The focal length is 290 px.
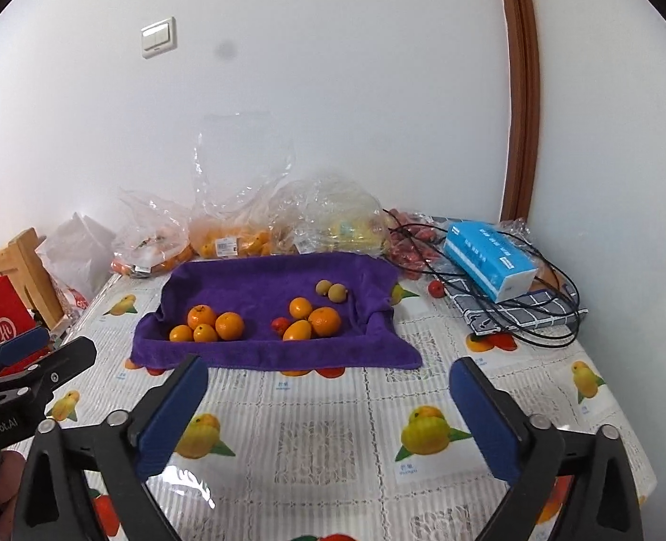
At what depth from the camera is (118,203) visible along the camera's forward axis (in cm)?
60.9

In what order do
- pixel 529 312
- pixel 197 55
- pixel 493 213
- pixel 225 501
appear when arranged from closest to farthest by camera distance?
pixel 225 501 < pixel 529 312 < pixel 197 55 < pixel 493 213

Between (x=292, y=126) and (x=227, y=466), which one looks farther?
(x=292, y=126)

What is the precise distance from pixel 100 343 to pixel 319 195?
455mm

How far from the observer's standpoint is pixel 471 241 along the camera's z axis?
436mm

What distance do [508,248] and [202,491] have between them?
1.729ft

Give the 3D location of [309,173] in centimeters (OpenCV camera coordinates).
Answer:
(-5.1, -20.9, 60.7)

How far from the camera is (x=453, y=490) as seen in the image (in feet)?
0.643

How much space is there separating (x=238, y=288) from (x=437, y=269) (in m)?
0.339

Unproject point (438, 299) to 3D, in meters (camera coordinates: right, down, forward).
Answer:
(0.168, 0.046, 0.442)

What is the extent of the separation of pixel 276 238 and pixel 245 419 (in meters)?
0.331

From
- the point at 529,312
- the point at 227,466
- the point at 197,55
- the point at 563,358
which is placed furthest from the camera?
the point at 197,55

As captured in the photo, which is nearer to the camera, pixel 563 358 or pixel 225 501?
pixel 225 501

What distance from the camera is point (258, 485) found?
0.702 ft

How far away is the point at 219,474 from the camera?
22.0 cm

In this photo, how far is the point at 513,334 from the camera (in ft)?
1.113

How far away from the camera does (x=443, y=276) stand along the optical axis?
1.500 ft

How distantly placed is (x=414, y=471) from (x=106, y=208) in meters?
0.883

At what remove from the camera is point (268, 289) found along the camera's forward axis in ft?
1.569

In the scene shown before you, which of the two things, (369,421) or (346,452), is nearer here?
(346,452)

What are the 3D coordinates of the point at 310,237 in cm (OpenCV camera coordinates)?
(-4.0, -5.7, 50.3)

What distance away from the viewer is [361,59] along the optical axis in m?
0.474

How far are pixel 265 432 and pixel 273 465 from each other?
1.66 inches
